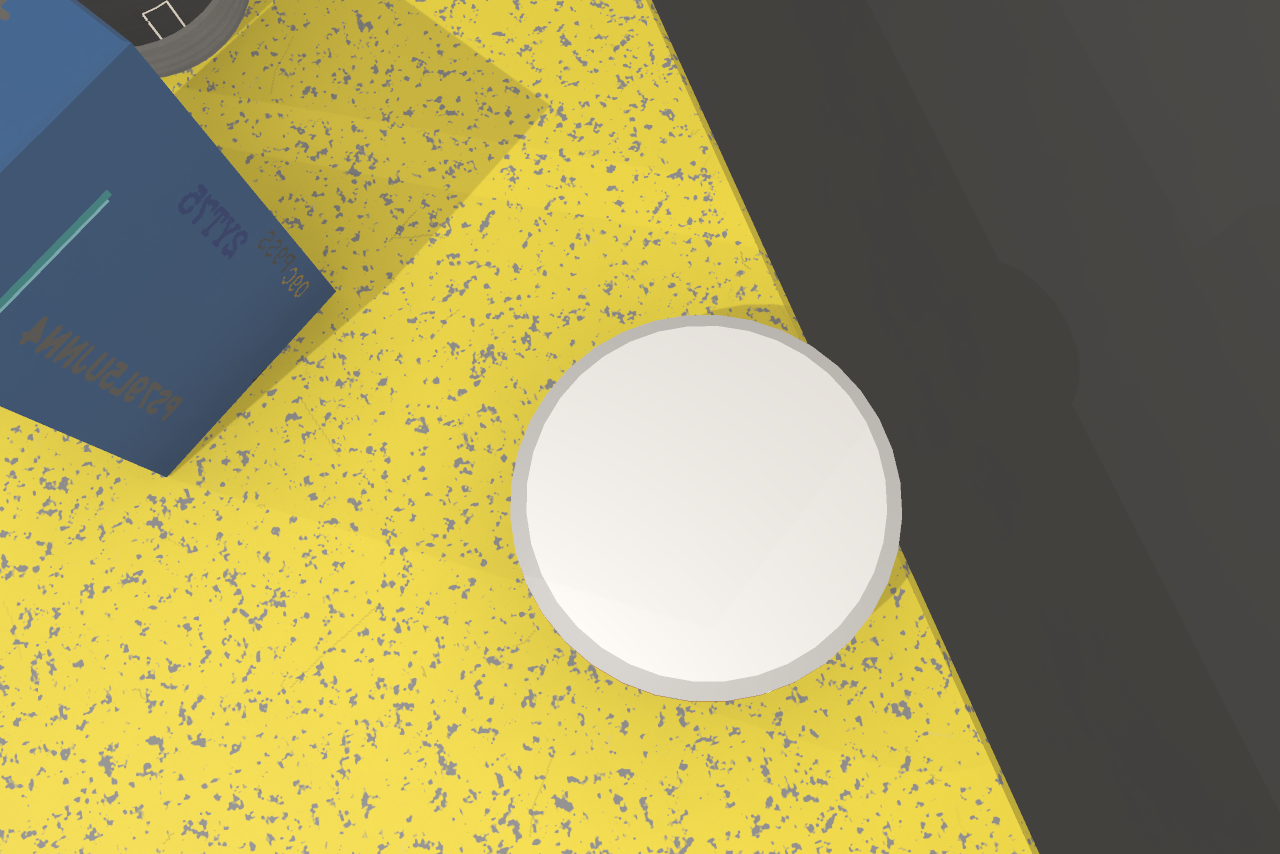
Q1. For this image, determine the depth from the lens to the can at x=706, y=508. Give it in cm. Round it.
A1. 23 cm

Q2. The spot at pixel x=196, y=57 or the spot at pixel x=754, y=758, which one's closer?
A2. the spot at pixel x=754, y=758

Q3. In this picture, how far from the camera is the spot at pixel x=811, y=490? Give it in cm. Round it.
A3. 23 cm

